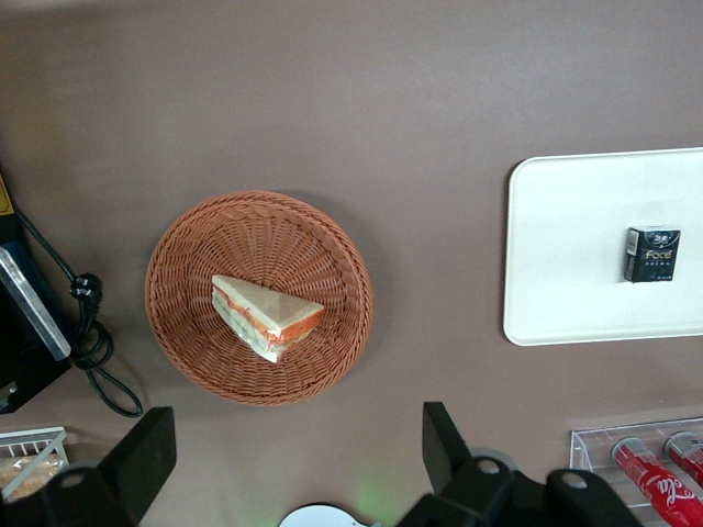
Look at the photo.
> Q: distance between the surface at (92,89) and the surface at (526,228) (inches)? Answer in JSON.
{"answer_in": 23.2}
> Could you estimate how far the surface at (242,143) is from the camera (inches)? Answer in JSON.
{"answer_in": 21.6}
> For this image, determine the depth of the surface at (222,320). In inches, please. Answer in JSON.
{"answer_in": 23.5}
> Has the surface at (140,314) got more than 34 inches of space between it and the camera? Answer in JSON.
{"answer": false}
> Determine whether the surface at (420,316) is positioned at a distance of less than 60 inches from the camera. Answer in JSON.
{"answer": true}
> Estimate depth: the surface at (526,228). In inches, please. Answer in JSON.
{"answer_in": 22.8}
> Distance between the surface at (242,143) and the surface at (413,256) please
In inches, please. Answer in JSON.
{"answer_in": 10.7}
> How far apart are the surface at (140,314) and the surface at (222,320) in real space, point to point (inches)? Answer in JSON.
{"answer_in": 5.0}
